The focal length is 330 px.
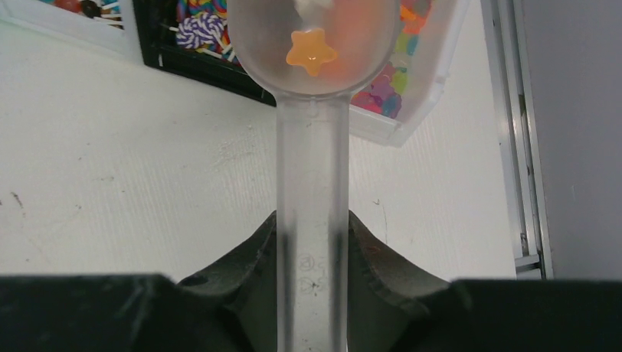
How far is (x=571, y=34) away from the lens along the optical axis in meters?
0.312

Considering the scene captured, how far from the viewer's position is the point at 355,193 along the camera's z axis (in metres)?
0.341

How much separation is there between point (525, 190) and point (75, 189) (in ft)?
1.582

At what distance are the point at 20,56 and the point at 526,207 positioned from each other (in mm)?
550

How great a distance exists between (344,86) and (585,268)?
41.7 centimetres

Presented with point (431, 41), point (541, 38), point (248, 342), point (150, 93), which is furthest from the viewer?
point (541, 38)

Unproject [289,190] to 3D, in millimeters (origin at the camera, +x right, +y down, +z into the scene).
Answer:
(-7, 5, 113)

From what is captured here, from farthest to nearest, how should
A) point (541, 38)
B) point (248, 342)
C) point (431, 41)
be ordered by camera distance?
point (541, 38) > point (431, 41) > point (248, 342)

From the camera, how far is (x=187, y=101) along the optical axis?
0.325 meters

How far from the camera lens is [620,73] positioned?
277mm

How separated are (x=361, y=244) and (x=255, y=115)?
254mm

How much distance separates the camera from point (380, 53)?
109 millimetres

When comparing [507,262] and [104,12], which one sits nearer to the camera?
[104,12]

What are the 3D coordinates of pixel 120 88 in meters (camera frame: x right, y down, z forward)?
(-0.184, -0.085, 0.320)

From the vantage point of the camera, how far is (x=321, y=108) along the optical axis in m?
0.110

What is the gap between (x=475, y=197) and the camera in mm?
349

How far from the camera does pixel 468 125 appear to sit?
343 millimetres

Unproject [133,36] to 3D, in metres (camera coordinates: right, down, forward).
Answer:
(-0.141, -0.111, 0.263)

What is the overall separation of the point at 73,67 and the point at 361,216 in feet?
1.033

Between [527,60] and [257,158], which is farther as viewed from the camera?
[527,60]

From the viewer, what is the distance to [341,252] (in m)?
0.115

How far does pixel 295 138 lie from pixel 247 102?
0.765ft

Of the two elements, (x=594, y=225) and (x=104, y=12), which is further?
(x=594, y=225)
